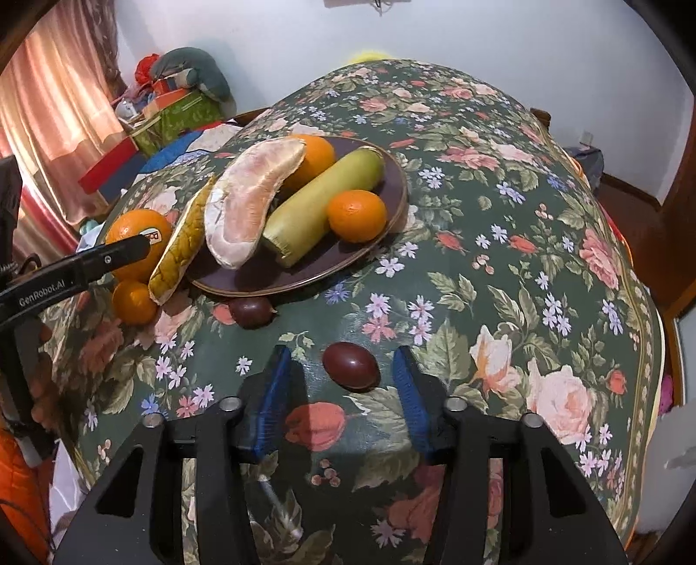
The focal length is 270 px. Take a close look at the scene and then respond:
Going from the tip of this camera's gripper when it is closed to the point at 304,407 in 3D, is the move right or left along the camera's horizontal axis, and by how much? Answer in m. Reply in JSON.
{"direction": "left", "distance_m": 0.018}

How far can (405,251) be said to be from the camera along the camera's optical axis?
0.161 m

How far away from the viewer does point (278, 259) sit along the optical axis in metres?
0.160

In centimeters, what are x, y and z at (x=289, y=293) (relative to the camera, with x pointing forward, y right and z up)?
(15.8, -3.0, -0.3)

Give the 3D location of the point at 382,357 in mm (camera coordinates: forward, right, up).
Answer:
(127, 20, -34)

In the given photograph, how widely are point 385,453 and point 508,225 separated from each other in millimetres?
177

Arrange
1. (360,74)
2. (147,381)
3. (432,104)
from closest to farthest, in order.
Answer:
(147,381)
(432,104)
(360,74)

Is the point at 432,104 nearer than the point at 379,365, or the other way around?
the point at 379,365

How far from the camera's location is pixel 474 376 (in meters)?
0.115

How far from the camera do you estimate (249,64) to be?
43.37 inches

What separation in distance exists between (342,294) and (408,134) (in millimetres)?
240

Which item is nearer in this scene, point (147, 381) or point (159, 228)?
point (147, 381)

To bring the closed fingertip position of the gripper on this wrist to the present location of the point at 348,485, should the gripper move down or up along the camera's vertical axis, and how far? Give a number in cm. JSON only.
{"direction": "down", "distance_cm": 4.8}

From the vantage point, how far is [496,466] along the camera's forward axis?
9.1 cm

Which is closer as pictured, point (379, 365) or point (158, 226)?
point (379, 365)

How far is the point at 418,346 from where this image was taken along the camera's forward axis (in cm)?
12.7

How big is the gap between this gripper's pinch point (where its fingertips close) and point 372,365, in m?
0.020

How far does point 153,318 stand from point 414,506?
20.2cm

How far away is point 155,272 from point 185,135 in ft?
3.608

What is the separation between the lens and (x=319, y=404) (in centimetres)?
11.8

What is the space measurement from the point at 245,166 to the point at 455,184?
16.3cm

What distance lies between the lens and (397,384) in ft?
0.336

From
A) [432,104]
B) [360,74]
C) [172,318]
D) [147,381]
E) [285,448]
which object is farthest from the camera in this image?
[360,74]

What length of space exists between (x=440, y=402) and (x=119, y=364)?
20.3 cm

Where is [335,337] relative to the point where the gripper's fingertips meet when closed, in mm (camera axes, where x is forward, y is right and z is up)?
(9, -4, 11)

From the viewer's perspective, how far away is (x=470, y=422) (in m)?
0.066

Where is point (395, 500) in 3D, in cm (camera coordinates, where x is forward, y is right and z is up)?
(8.5, 2.3, -9.0)
